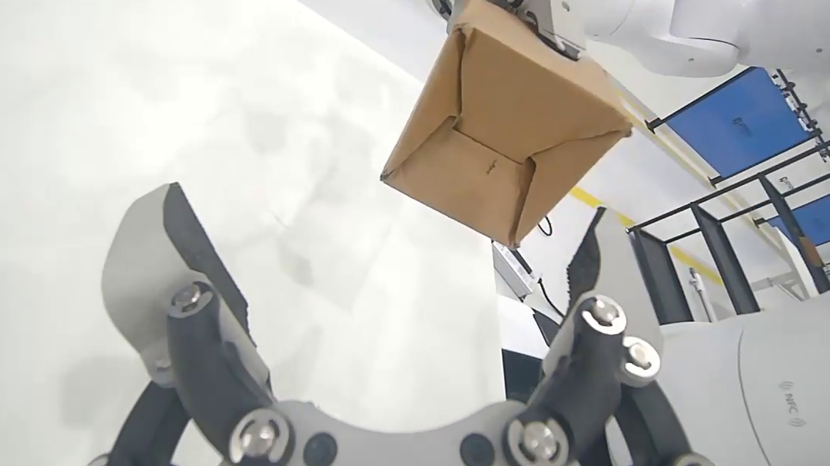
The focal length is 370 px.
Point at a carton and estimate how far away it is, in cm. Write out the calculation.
Location: (502, 127)
Opposite edges: (424, 86), (587, 172)
Size in the image = sqrt((587 - 424)^2 + (172 - 86)^2) = 184 px
Real size ≈ 7.8 cm
Distance from the camera = focal length * real size / size in the image = 370 * 7.8 / 184 = 15.7 cm
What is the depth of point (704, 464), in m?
0.061
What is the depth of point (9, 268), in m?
0.221
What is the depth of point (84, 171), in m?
0.273
